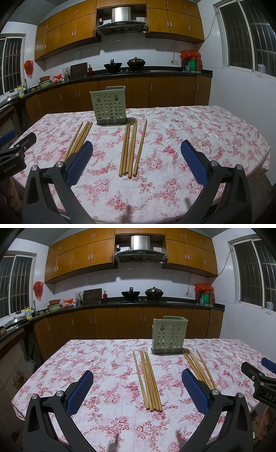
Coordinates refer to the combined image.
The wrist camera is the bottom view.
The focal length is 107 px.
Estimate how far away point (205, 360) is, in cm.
36.4
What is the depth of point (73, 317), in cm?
149.6
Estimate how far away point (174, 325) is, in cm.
37.4
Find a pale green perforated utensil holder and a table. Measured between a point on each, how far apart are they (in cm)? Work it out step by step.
Pale green perforated utensil holder: at (168, 336), depth ≈ 39.4 cm
Table: at (96, 355), depth ≈ 40.3 cm
Difference across the image ≈ 29.1 cm
Depth difference = 40.3 - 39.4 = 0.9 cm
Straight-line distance = sqrt(difference across the image^2 + depth difference^2) = sqrt(29.1^2 + 0.9^2) = 29.1 cm
